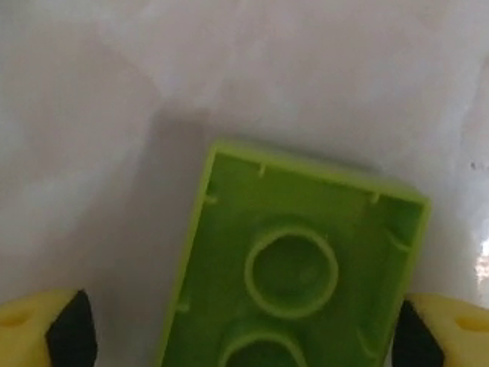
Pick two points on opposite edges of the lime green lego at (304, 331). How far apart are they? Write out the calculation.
Actual size ≈ 3.2 cm
Endpoints: (173, 298), (386, 353)
Apparent size = √((386 - 173)² + (353 - 298)²) = 220 px
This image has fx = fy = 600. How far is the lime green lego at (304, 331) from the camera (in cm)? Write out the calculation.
Depth = focal length × actual size / apparent size = 600 × 3.2 / 220 = 8.7 cm
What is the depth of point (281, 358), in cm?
9.0
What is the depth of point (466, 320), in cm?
8.0
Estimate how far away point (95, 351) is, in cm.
9.4
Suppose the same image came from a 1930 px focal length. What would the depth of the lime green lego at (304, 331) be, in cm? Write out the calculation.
Depth = focal length × actual size / apparent size = 1930 × 3.2 / 220 = 28.1 cm
